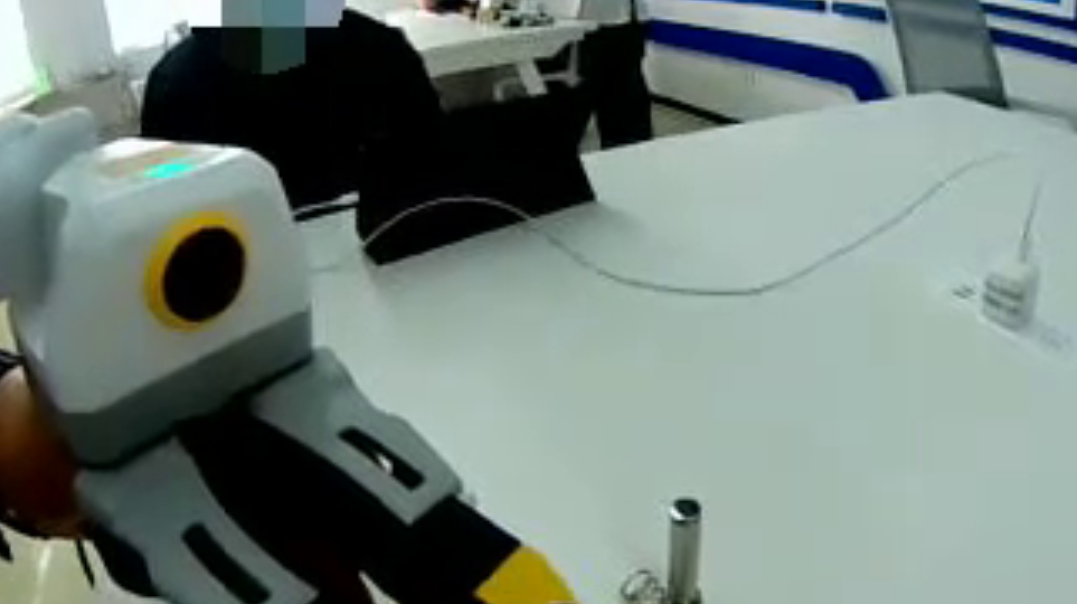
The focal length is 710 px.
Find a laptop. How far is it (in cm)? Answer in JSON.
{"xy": [504, 149], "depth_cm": 62.5}
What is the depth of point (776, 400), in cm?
38.6
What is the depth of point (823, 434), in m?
0.355
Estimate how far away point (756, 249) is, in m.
0.564
